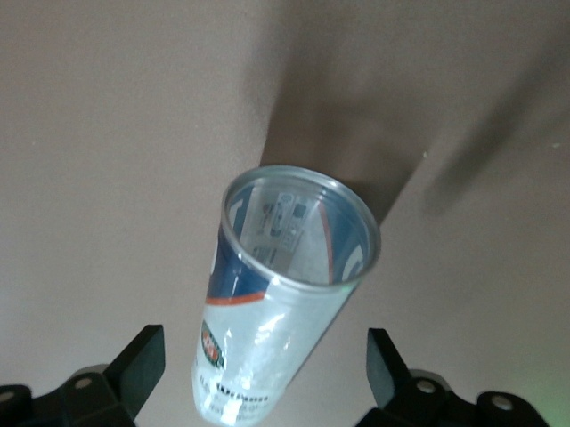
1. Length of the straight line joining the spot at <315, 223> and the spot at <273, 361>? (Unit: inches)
Approximately 3.1 in.
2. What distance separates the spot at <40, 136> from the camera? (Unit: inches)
About 8.3 in.
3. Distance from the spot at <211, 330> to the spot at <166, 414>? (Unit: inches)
Just about 15.9 in.
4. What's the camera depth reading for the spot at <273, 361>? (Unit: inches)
Depth: 6.9 in.
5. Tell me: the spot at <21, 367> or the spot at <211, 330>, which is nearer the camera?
Pretty sure it's the spot at <211, 330>.
